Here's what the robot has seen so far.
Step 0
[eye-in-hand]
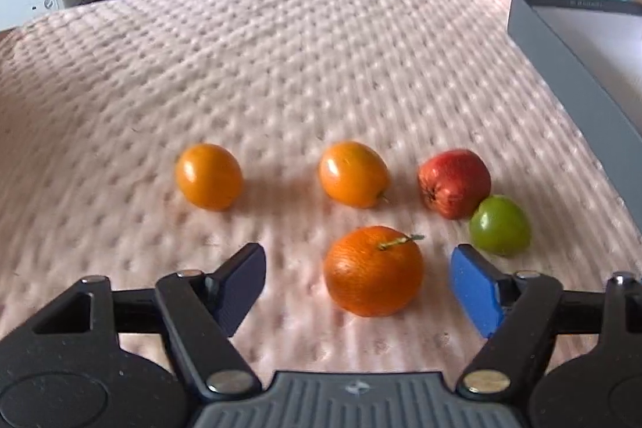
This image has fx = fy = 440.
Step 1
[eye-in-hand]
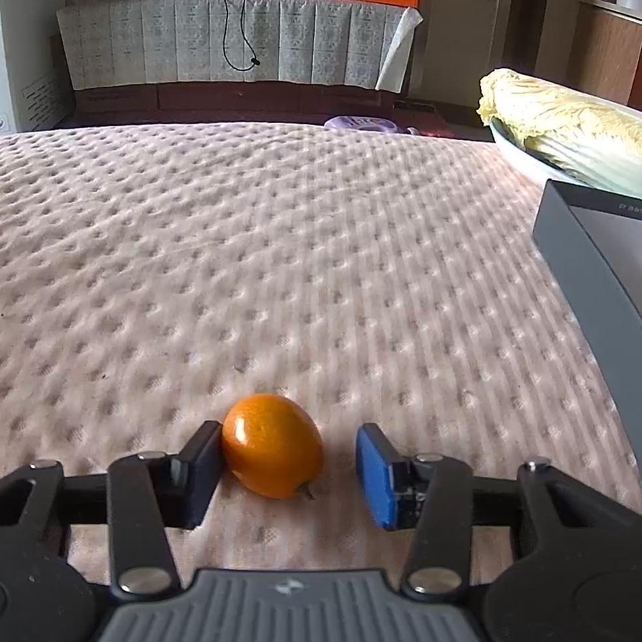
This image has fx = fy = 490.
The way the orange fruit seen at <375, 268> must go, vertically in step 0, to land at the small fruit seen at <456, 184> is up.
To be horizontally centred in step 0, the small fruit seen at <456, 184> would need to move left.
